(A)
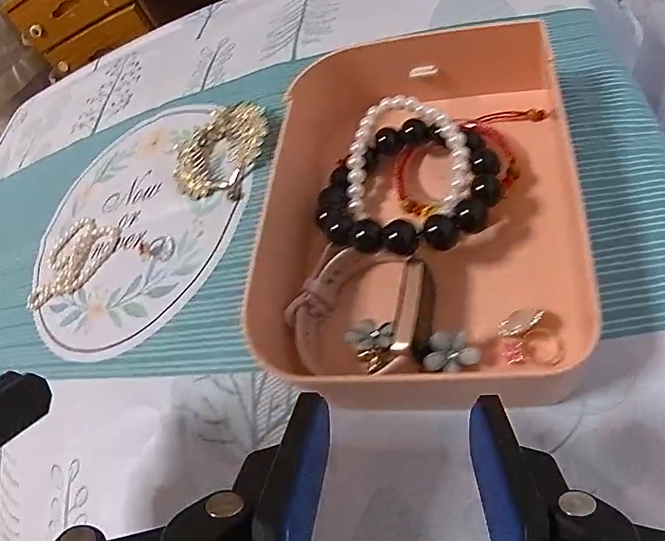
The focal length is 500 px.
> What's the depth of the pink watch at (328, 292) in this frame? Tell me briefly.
About 22 cm.
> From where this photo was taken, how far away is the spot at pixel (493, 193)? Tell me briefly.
I'd estimate 20 cm.
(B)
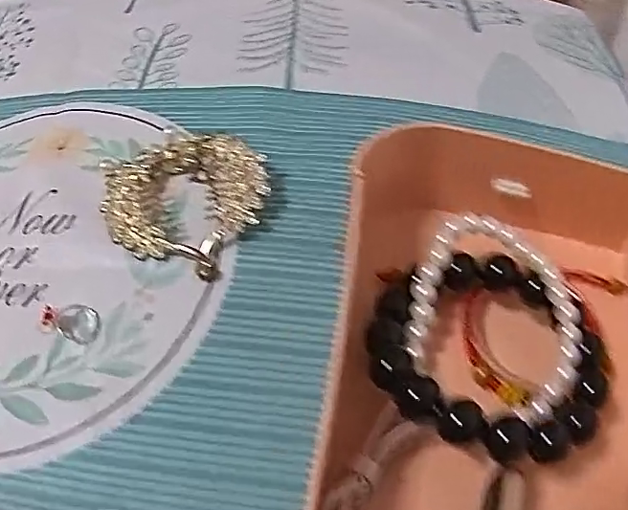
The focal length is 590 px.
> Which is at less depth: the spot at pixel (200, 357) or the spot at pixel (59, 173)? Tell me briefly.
That's the spot at pixel (200, 357).
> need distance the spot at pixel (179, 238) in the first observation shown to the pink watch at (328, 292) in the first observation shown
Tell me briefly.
Around 12 cm, point to point.
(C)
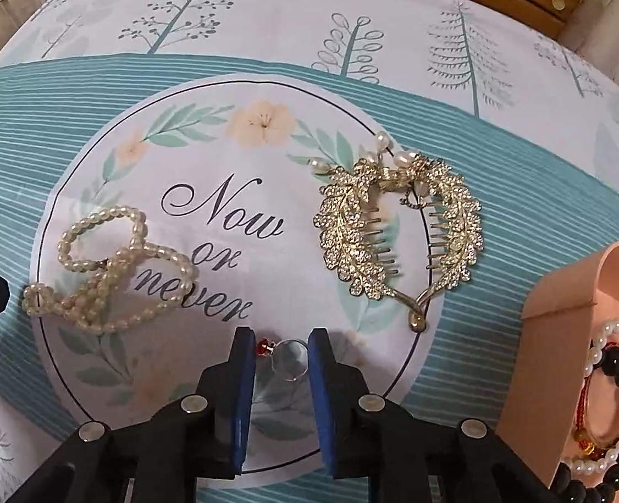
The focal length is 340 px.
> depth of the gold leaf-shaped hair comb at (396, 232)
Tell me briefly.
Approximately 14 cm.
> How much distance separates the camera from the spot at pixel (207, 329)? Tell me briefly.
13 cm or so.
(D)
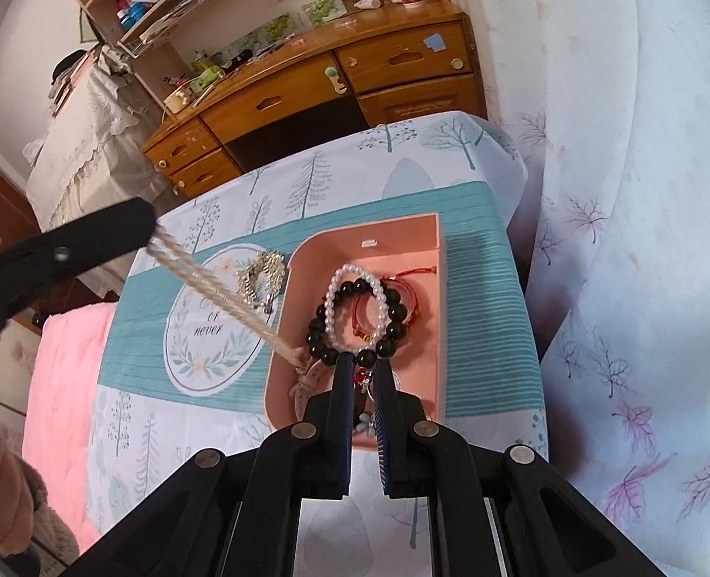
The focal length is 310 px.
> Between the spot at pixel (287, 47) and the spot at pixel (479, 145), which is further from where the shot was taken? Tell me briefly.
The spot at pixel (287, 47) is further away.
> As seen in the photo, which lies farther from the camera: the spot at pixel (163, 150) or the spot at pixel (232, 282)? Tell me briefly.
The spot at pixel (163, 150) is further away.
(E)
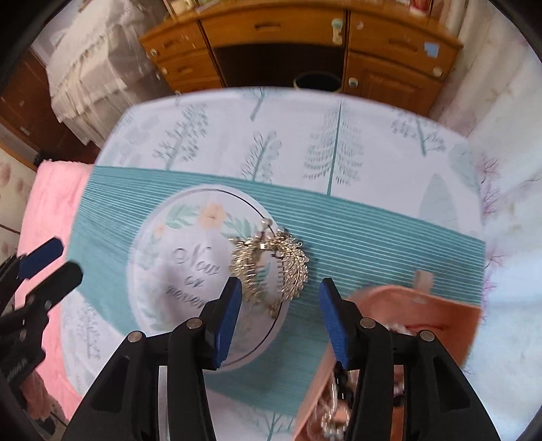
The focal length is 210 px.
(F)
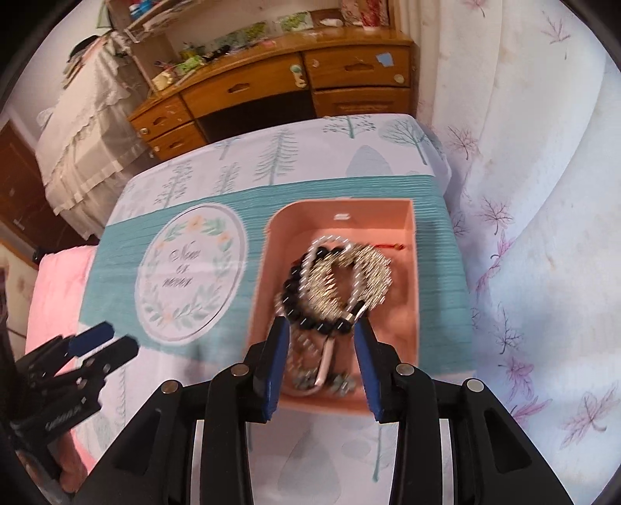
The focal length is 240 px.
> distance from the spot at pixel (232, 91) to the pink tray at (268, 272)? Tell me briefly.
Roughly 82 cm in a straight line.
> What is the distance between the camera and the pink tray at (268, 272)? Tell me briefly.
21 cm or so.
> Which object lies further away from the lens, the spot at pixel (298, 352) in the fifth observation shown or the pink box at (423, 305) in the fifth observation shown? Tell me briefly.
The spot at pixel (298, 352) in the fifth observation shown is deeper.
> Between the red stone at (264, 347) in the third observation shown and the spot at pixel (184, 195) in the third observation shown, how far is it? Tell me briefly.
Straight line: 8 cm.
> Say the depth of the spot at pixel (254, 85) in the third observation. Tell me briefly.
It's 17 cm away.
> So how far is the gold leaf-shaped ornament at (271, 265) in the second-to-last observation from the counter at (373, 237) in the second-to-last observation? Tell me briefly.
~10 cm
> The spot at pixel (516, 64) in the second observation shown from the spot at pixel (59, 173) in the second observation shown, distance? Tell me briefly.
About 27 cm.
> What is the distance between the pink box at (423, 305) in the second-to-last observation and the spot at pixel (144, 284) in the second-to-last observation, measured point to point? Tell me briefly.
It comes to 29 cm.
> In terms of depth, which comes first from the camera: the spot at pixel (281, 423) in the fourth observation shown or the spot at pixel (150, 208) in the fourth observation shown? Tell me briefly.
The spot at pixel (150, 208) in the fourth observation shown is closer.
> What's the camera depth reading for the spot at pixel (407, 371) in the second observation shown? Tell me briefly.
That's 19 cm.
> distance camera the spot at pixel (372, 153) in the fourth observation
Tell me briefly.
Roughly 39 cm from the viewpoint.
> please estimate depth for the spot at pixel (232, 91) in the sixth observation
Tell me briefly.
It's about 64 cm away.
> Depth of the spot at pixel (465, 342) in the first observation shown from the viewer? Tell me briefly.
Approximately 19 cm.
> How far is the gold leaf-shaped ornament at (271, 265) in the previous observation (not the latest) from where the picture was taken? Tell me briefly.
Looks like 19 cm.
